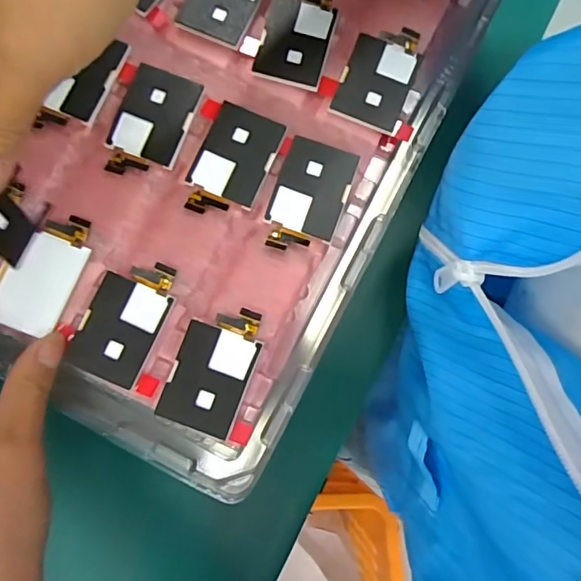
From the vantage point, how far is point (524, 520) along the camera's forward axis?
0.671ft

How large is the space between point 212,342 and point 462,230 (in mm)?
121

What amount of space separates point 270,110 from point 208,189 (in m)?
0.06

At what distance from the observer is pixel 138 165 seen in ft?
0.83

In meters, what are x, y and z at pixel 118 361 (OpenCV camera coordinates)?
(-0.077, 0.032, 0.236)

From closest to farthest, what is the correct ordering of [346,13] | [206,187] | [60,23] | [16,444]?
[60,23] < [16,444] < [206,187] < [346,13]

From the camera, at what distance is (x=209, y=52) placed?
27.1cm

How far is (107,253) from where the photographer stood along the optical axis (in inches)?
9.89

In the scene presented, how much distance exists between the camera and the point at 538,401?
0.559 feet

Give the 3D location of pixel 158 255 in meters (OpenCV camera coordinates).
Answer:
(-0.063, -0.017, 0.250)

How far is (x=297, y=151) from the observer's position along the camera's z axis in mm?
259

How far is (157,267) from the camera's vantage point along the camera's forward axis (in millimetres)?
248

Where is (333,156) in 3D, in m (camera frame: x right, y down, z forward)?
(0.021, -0.066, 0.258)

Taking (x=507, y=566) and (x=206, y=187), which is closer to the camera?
(x=507, y=566)

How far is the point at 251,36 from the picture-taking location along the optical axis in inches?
10.62

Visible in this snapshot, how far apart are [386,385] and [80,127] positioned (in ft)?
0.88

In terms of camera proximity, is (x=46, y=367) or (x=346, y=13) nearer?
(x=46, y=367)

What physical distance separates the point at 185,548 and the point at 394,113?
286 millimetres

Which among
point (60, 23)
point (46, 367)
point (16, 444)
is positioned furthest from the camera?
point (46, 367)

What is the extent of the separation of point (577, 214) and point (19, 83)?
0.19m

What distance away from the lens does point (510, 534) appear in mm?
208

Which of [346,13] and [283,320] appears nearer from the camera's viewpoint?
[283,320]

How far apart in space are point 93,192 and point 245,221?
0.248 feet
